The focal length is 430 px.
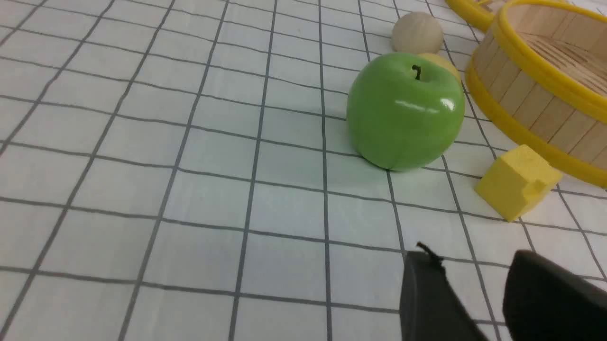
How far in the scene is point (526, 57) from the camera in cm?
34.5

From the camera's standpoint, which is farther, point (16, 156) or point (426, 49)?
point (426, 49)

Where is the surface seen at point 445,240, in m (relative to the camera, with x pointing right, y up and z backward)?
(0.089, -0.042, -0.274)

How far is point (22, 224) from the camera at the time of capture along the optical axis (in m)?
0.22

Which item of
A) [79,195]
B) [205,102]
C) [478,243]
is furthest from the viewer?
[205,102]

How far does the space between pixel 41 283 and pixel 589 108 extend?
0.37 m

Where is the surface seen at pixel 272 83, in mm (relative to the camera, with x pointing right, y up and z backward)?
(-27, 76, -352)

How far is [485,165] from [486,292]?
0.12 m

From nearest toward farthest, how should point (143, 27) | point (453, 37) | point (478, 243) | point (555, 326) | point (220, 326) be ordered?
point (555, 326), point (220, 326), point (478, 243), point (143, 27), point (453, 37)

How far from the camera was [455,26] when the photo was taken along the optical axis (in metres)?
0.52

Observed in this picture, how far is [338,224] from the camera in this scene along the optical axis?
26.3 cm

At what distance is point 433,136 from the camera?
27.3 cm

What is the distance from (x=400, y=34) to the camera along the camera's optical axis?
0.42 meters

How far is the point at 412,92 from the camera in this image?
0.865ft

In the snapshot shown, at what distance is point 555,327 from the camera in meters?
0.09

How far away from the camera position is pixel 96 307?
7.73 inches

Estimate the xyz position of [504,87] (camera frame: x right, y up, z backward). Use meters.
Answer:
(0.170, 0.076, -0.369)

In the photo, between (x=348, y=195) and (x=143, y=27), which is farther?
(x=143, y=27)

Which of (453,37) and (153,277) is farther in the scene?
(453,37)

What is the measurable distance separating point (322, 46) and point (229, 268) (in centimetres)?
26.3

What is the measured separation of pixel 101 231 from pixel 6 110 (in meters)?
0.11

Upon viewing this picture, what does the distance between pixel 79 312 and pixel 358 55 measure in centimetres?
32.6

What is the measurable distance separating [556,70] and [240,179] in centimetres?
25.5
